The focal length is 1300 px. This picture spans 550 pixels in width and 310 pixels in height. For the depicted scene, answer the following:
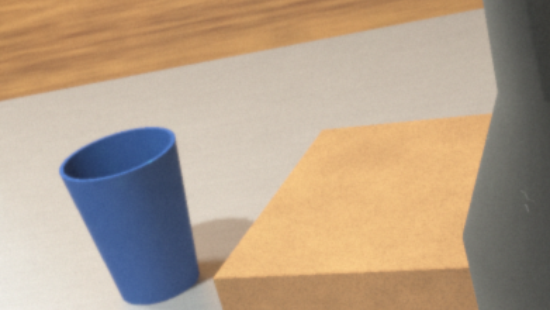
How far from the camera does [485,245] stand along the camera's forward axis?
1.427 ft

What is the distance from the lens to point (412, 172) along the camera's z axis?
2.553 feet

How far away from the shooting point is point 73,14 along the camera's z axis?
1.35 metres

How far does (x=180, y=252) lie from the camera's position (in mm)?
876

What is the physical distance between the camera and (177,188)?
86.6 cm

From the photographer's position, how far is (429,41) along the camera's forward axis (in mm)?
1225
